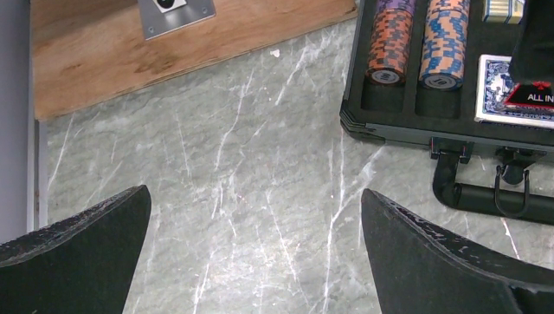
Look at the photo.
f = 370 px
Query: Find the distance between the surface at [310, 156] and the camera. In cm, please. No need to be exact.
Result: Approximately 42 centimetres.
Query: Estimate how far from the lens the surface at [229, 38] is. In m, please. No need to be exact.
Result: I'd say 0.47 metres.
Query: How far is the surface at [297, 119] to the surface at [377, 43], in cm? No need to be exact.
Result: Roughly 12 centimetres in a straight line.
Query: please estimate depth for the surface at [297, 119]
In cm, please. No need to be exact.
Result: Roughly 43 centimetres from the viewpoint.
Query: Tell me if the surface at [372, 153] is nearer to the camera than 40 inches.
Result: yes
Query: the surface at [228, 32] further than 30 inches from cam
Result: no
